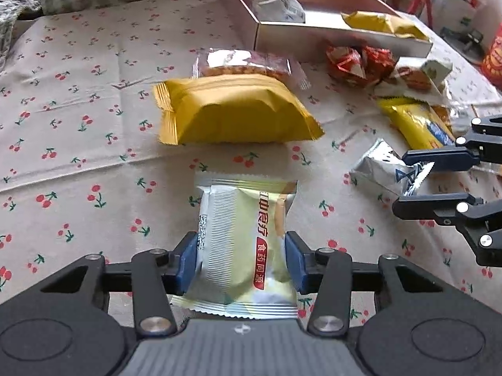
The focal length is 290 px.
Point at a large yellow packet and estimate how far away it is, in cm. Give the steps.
Position in the image: (236, 113)
Opposite edges: (237, 74), (239, 142)
Apparent size = √((239 − 237)² + (142 − 74)²) = 68 px
Physical size ≈ 5.0 cm
Depth = focal length × physical size ÷ apparent size = 290 × 5.0 ÷ 68 = 21.3 cm
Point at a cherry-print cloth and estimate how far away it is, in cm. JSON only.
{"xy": [66, 139], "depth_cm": 21.1}
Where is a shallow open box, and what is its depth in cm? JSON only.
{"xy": [322, 35], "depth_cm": 27.1}
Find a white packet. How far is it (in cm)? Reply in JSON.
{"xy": [277, 5], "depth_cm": 28.0}
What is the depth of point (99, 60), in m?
0.278
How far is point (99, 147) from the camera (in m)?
0.208
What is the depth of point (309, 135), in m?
0.213
